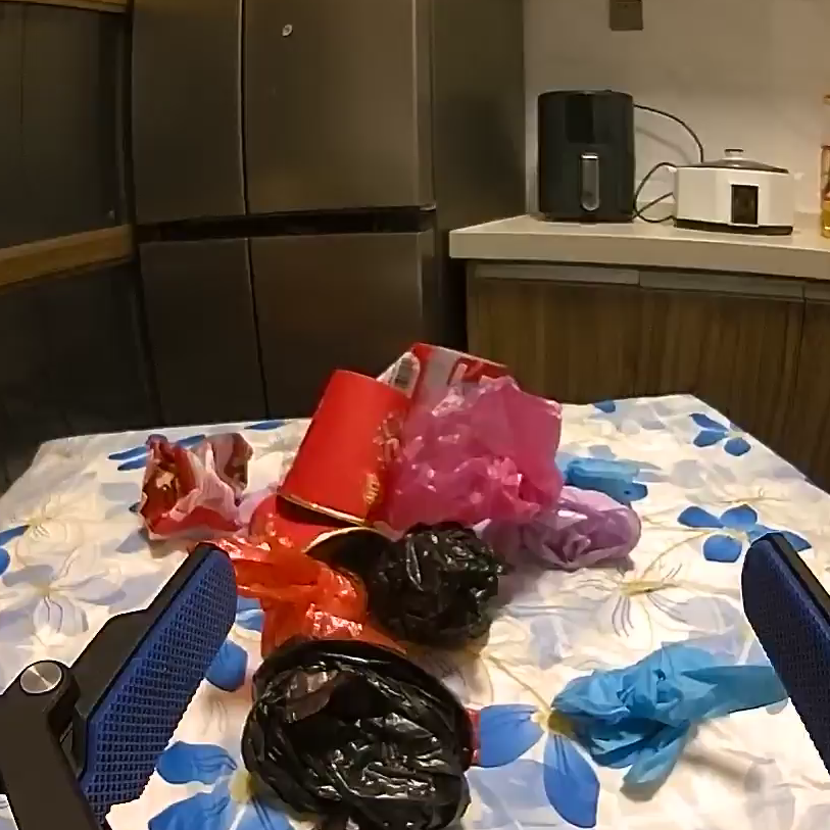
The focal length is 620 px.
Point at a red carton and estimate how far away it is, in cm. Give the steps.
Position in the image: (350, 461)
Opposite edges: (319, 518), (381, 382)
Apparent span = sqrt((381 - 319)^2 + (518 - 382)^2) = 149 px
Physical span ≈ 8.7 cm
Depth = focal length * physical span / apparent span = 620 * 8.7 / 149 = 36.2 cm
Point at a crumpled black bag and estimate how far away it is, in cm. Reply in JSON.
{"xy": [360, 737], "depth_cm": 20.7}
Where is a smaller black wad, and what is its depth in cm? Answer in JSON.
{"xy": [437, 579], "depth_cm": 28.2}
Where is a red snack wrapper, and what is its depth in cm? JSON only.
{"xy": [192, 482], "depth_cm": 39.6}
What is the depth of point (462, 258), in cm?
114.1
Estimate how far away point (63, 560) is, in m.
0.36
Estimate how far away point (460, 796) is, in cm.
20.0
